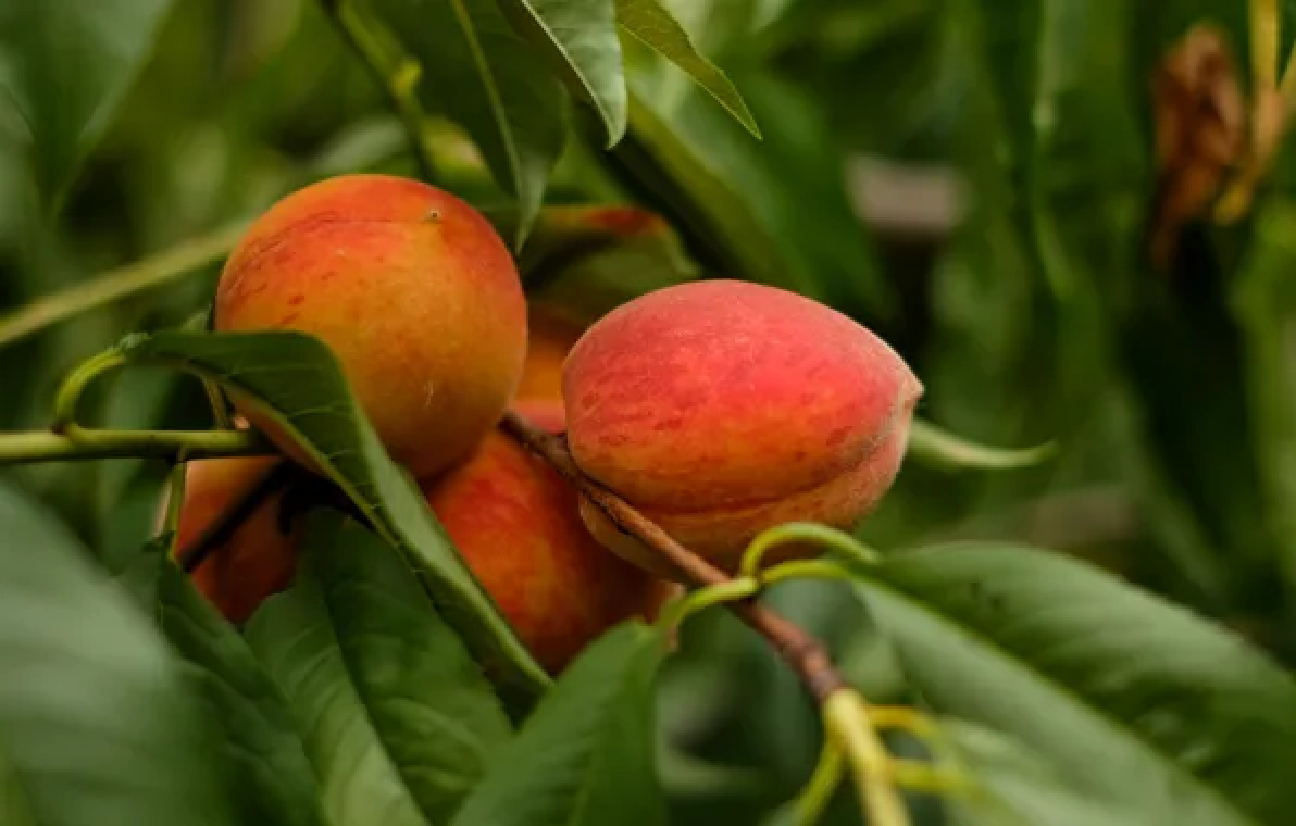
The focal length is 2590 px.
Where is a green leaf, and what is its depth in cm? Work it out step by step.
Position in the image: (355, 470)
Opposite edges: (168, 331), (546, 683)
Span in pixels = sqrt((546 - 168)^2 + (683 - 331)^2) = 517 px
Actual span: about 8.9 cm
Depth = focal length * actual span / span in pixels = 2590 * 8.9 / 517 = 44.6 cm
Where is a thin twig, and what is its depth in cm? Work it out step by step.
Position in the image: (683, 559)
Opposite edges: (505, 416), (844, 685)
Span in pixels = sqrt((844 - 505)^2 + (685 - 416)^2) = 433 px
Actual span: about 7.3 cm
Depth = focal length * actual span / span in pixels = 2590 * 7.3 / 433 = 43.7 cm
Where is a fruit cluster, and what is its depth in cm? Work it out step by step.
Position in the image: (609, 383)
Opposite edges: (218, 324), (896, 468)
Span in pixels = sqrt((896 - 218)^2 + (468 - 324)^2) = 693 px
Actual span: about 12.9 cm
Depth = focal length * actual span / span in pixels = 2590 * 12.9 / 693 = 48.2 cm
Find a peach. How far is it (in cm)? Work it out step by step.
Position in the image: (733, 416)
Opposite edges: (568, 411), (912, 416)
Span in pixels = sqrt((912 - 568)^2 + (416 - 411)^2) = 344 px
Actual span: about 6.2 cm
Depth = focal length * actual span / span in pixels = 2590 * 6.2 / 344 = 46.7 cm
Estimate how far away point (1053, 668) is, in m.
0.416
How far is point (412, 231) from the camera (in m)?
0.487
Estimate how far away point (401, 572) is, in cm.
47.2
